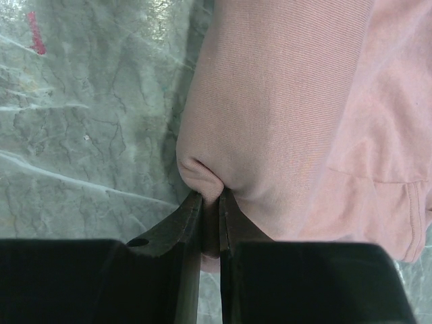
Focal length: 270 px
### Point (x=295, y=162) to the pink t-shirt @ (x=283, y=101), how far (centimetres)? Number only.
3.0

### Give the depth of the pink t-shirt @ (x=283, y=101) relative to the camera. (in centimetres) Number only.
11.8

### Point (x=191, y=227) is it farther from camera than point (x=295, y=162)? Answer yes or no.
no

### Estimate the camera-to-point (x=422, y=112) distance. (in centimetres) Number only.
20.0

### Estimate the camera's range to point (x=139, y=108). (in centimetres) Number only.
13.7

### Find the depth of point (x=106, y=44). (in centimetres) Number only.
12.4

